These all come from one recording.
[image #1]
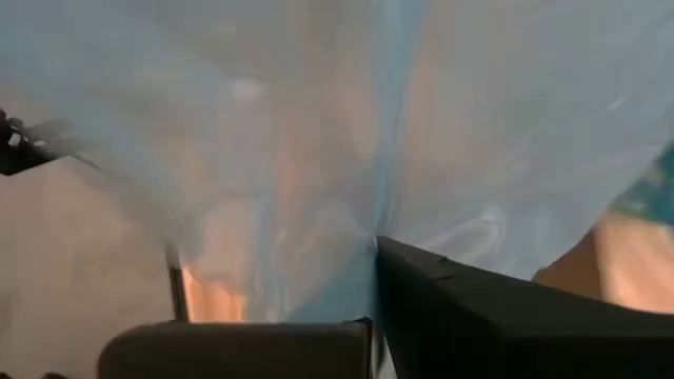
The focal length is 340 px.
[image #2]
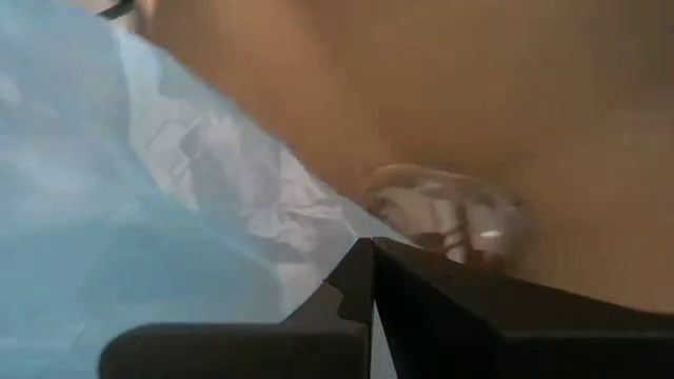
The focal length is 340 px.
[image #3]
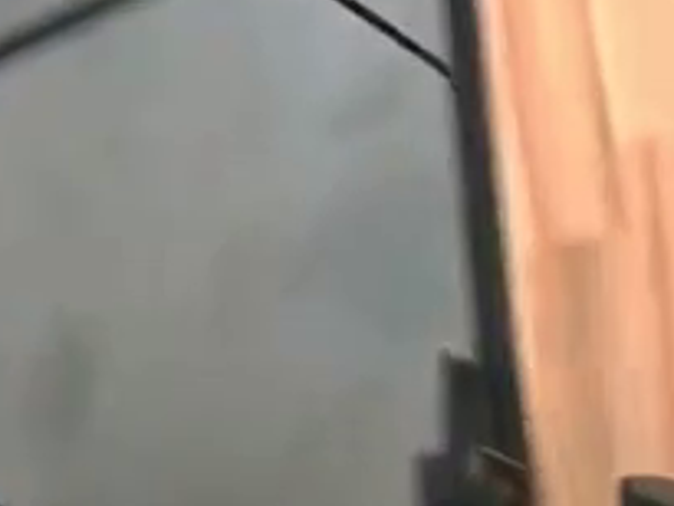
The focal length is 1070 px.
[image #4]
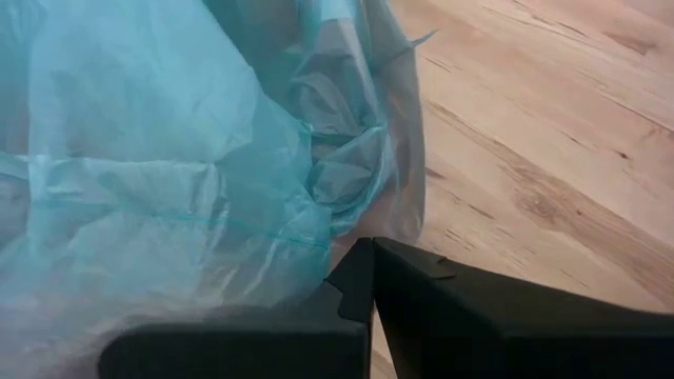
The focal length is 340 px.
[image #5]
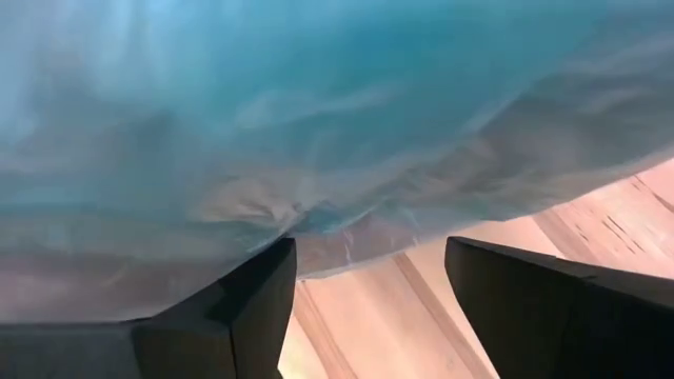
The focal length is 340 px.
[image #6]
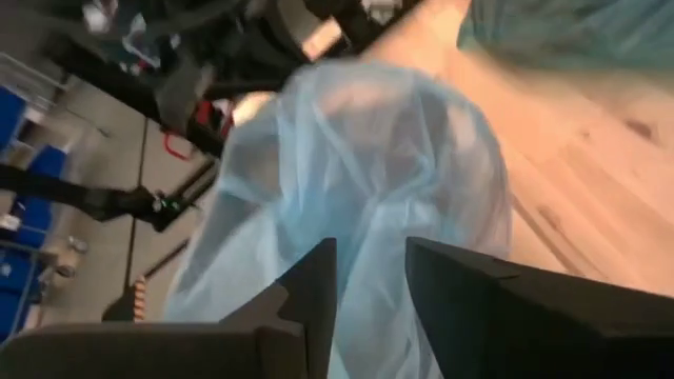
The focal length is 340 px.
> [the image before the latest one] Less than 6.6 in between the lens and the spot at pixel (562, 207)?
no
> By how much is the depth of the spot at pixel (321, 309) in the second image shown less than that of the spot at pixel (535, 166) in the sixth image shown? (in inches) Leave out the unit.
12.4
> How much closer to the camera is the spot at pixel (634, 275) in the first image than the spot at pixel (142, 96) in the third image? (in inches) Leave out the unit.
58.6
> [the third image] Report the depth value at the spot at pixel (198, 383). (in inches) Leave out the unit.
62.1
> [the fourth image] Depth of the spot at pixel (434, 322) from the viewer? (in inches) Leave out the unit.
2.5
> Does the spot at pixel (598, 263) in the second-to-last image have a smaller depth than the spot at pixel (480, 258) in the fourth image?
yes
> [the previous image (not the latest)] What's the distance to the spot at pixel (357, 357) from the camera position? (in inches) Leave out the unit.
10.3
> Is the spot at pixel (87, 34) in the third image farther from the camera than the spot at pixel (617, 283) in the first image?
yes
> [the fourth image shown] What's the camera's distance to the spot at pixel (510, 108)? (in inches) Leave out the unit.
12.7
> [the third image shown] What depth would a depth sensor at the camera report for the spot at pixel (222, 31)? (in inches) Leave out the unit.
73.1
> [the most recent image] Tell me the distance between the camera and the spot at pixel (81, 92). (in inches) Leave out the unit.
180.4
